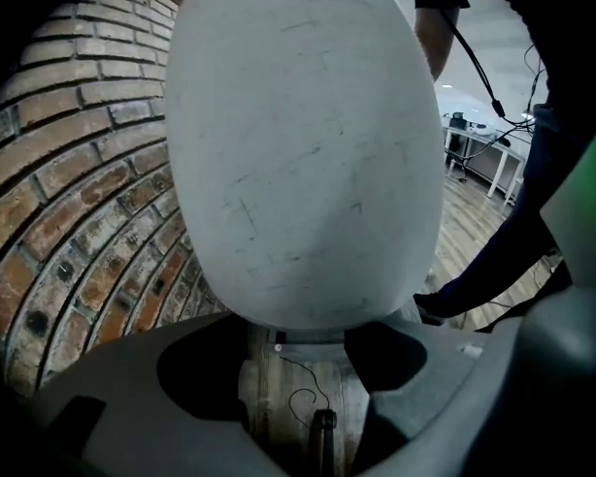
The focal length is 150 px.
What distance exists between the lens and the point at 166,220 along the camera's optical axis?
287mm

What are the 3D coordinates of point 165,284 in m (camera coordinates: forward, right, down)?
(0.264, -0.304, 0.107)

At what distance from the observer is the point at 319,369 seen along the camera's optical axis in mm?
437

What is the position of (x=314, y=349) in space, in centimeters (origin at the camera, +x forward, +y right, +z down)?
(18.8, 2.5, 16.5)

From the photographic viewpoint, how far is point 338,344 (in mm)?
190

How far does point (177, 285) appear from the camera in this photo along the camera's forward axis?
0.978ft

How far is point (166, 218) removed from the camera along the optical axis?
286mm

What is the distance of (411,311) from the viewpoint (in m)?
0.24

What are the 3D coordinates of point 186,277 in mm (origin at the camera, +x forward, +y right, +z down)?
(336, -299, 106)

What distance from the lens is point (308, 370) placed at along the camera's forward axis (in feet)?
1.44

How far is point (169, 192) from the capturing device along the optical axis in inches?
11.56

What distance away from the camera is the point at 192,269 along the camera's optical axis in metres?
0.36

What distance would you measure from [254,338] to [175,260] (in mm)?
460
